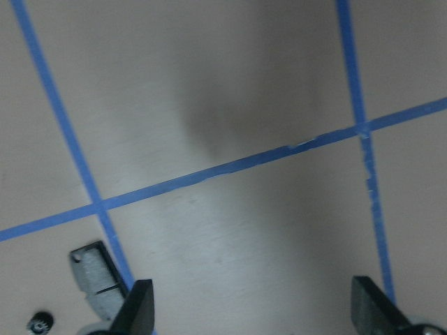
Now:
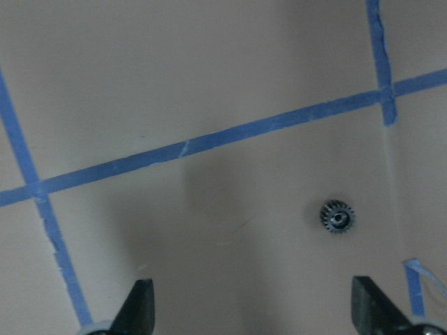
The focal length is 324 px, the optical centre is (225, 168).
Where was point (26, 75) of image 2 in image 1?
[367, 36]
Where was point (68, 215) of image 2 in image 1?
[379, 149]
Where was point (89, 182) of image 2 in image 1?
[401, 122]
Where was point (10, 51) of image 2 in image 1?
[357, 17]
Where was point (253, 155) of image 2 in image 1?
out of view
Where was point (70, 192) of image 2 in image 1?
[384, 131]
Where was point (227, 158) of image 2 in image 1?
out of view
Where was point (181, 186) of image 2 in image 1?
out of view
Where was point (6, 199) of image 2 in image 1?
[334, 138]
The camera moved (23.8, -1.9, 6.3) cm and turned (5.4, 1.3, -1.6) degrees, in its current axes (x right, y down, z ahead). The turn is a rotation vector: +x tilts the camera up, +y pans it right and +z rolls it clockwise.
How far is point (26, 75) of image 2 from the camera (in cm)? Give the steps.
Match in image 1: (367, 36)
Lens distortion: small
Without the rotation = (367, 36) rotated by (-5.4, -1.3, 1.6) degrees = (357, 75)
Parallax in x = 357 − 26 = 331 px
Pixels from centre = 357 − 225 = 132 px
Depth = (focal length × move right − pixels from centre × move ahead) ÷ parallax = (324 × 23.8 − 132 × 6.3) ÷ 331 = (7711.2 − 831.6) ÷ 331 = 6879.6 ÷ 331 = 20.8 cm
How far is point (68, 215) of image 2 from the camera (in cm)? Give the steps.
Match in image 1: (379, 149)
Lens distortion: small
Without the rotation = (379, 149) rotated by (-5.4, -1.3, 1.6) degrees = (370, 184)
Parallax in x = 370 − 68 = 302 px
Pixels from centre = 370 − 225 = 145 px
Depth = (focal length × move right − pixels from centre × move ahead) ÷ parallax = (324 × 23.8 − 145 × 6.3) ÷ 302 = (7711.2 − 913.5) ÷ 302 = 6797.7 ÷ 302 = 22.5 cm
